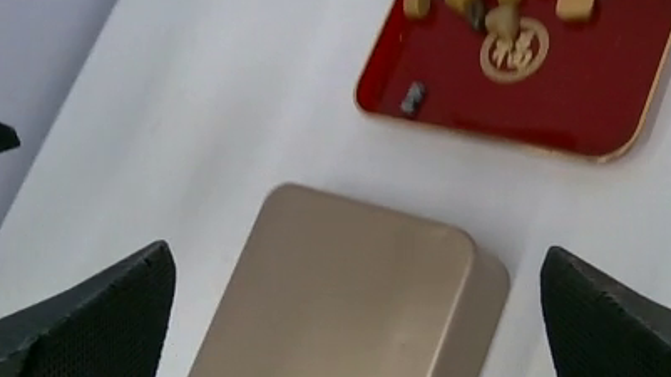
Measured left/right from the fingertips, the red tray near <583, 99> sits 15.4 centimetres to the right.
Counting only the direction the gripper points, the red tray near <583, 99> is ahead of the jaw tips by 26.1 centimetres.
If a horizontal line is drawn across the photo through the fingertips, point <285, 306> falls below it.
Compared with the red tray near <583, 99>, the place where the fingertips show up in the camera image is lower.
